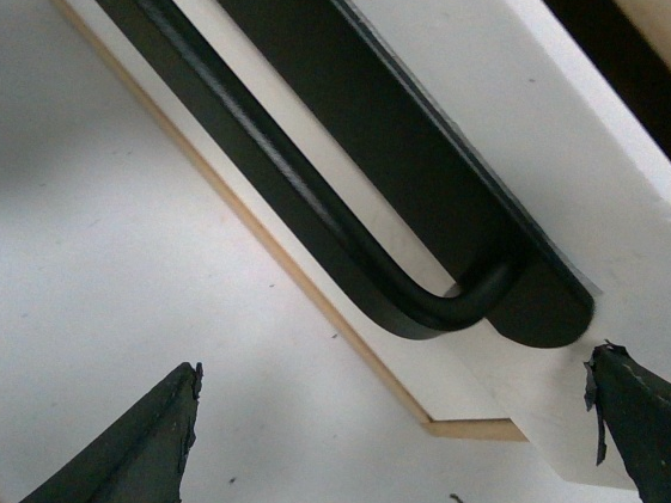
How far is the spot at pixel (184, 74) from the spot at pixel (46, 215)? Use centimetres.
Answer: 17.3
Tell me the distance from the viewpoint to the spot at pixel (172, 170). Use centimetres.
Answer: 25.9
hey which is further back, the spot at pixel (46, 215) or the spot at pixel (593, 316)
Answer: spot at pixel (46, 215)
